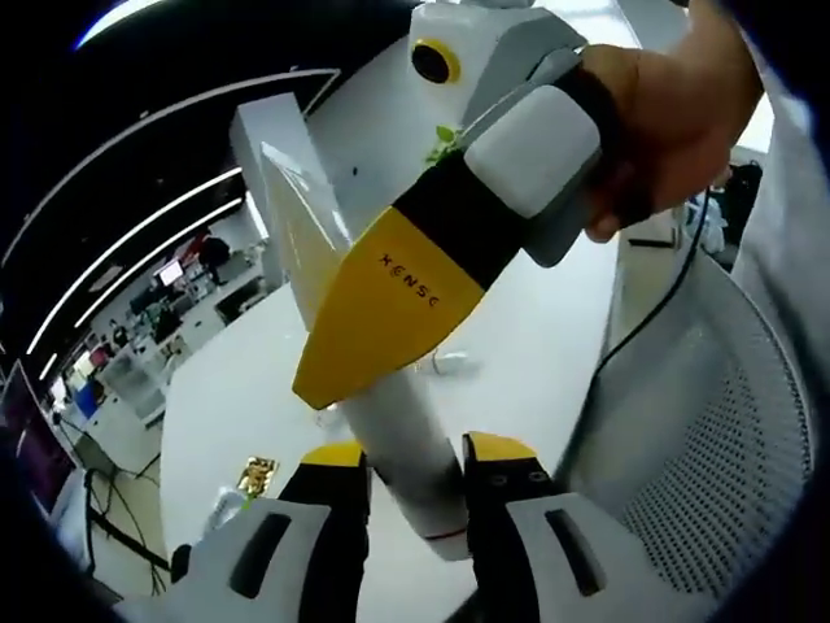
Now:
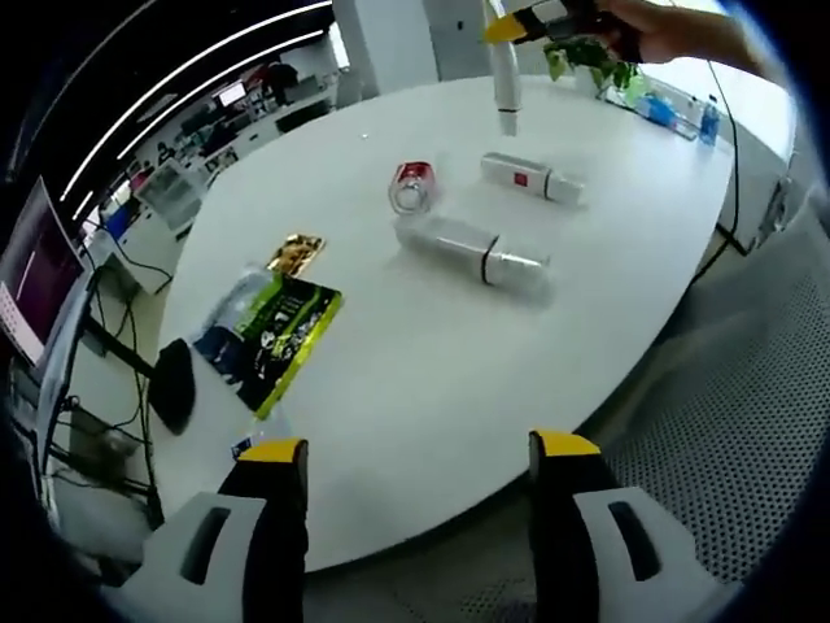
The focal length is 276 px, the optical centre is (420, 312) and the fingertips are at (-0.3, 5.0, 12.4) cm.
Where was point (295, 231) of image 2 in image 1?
[252, 455]
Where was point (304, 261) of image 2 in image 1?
[266, 481]
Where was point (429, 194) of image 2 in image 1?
[341, 407]
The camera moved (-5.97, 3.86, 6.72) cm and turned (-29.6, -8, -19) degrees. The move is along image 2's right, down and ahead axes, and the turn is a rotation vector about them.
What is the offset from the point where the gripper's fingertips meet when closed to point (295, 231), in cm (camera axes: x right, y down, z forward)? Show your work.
Same point in image 1: (252, 455)
Lens distortion: too large to triangulate
Depth ≈ 29.4 cm
Right of the camera ≈ -14.9 cm
Down from the camera ≈ -9.6 cm
From the fingertips = (right, down, depth) − fingertips = (-14.9, -9.6, 29.4) − (-0.3, 5.0, 12.4) = (-14.6, -14.6, 17.0) cm
Between the fingers? no
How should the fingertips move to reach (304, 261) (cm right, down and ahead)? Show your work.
Same point in image 1: (266, 481)
Lens distortion: too large to triangulate
Depth ≈ 25.2 cm
Right of the camera ≈ -11.5 cm
Down from the camera ≈ -5.0 cm
From the fingertips = (right, down, depth) − fingertips = (-11.5, -5.0, 25.2) − (-0.3, 5.0, 12.4) = (-11.2, -10.0, 12.8) cm
Between the fingers? no
